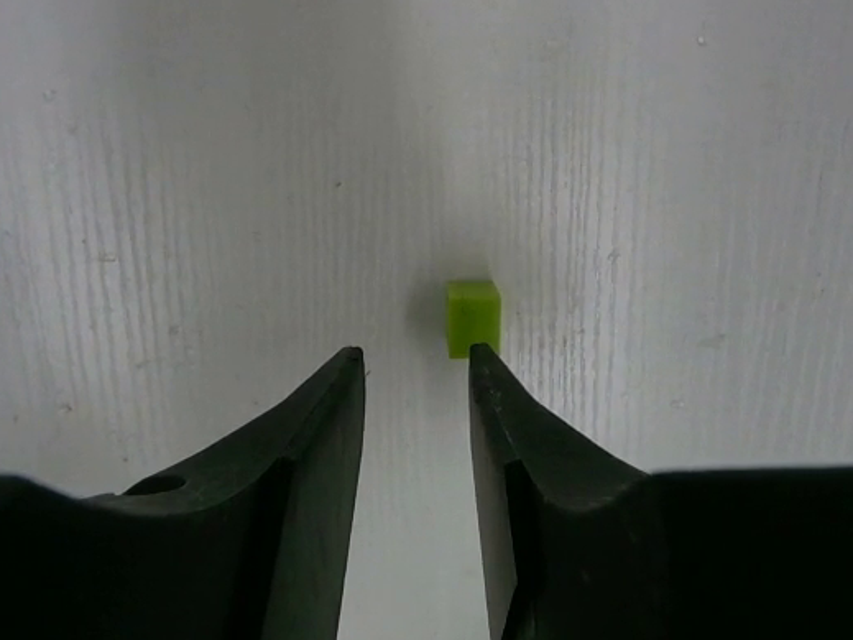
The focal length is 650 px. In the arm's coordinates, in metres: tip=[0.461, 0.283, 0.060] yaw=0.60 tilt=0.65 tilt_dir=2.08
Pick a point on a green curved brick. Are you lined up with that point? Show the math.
Green curved brick: at (474, 301)
Spot straight below the gripper: (412, 324)
Error right in the image ≈ 0.016 m
Error up in the image ≈ 0.008 m
Image right, in the arm's axes = (cos(yaw), sin(yaw)) = (cos(0.60), sin(0.60)) = (0.825, 0.565)
Image up, in the arm's axes = (-sin(yaw), cos(yaw)) = (-0.565, 0.825)
Move = error right · image right + error up · image up = 0.016 · (0.825, 0.565) + 0.008 · (-0.565, 0.825) = (0.009, 0.016) m
Goal = tip + move = (0.461, 0.283) + (0.009, 0.016) = (0.470, 0.299) m
Distance to move = √(0.009² + 0.016²) = 0.018 m
Lined up (within 0.02 m)? 0.018 < 0.02, so yes
